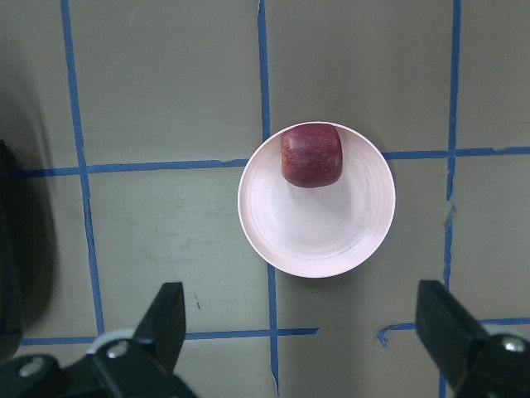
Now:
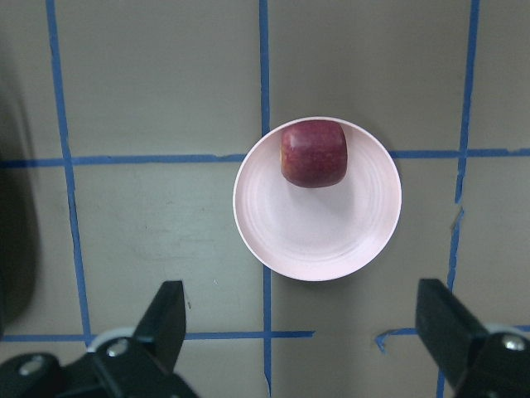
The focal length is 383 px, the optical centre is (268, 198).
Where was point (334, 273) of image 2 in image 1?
[335, 270]
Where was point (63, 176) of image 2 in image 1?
[79, 184]
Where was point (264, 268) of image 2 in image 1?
[269, 267]
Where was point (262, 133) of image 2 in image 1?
[263, 139]
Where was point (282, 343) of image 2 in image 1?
[288, 341]
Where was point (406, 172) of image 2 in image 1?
[399, 172]
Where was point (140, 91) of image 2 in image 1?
[150, 104]
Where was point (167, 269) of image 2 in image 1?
[177, 270]
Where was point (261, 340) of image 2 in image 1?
[267, 338]
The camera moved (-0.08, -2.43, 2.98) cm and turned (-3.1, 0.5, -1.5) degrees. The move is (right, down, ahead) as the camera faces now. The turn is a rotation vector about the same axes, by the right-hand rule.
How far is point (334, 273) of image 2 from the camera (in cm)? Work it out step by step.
In image 1: (335, 270)
Lens distortion: small
Without the rotation = (335, 270) rotated by (3.1, -0.5, 1.5) degrees = (329, 250)
Disparity in y = 250 - 273 = -23 px
Pixels from centre = 250 - 198 = 52 px
Depth = (focal length * move down - pixels from centre * move ahead) / disparity = (383 * (-2.43) - 52 * 2.98) / (-23) = (-930.69 - 154.96) / (-23) = -1085.65 / (-23) = 47.2 cm
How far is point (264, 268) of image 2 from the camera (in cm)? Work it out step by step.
In image 1: (269, 267)
Lens distortion: small
Without the rotation = (269, 267) rotated by (3.1, -0.5, 1.5) degrees = (264, 246)
Disparity in y = 246 - 268 = -22 px
Pixels from centre = 246 - 198 = 48 px
Depth = (focal length * move down - pixels from centre * move ahead) / disparity = (383 * (-2.43) - 48 * 2.98) / (-22) = (-930.69 - 143.04) / (-22) = -1073.73 / (-22) = 48.8 cm
